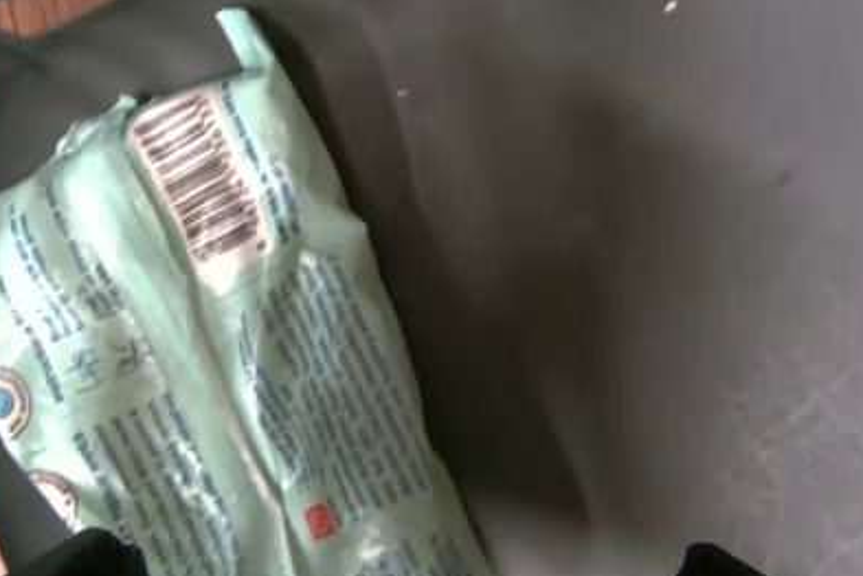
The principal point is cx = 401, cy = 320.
### Write the position of the barcode label relative to the camera as x, y, z, in centimetres, using the axes x right, y down, z forward.
(-3.5, -2.9, 11.0)

### What is the position of the green packet expressed in the camera frame? Axes: x right, y down, z forward. Answer in centimetres.
(-4.1, -0.2, 11.6)

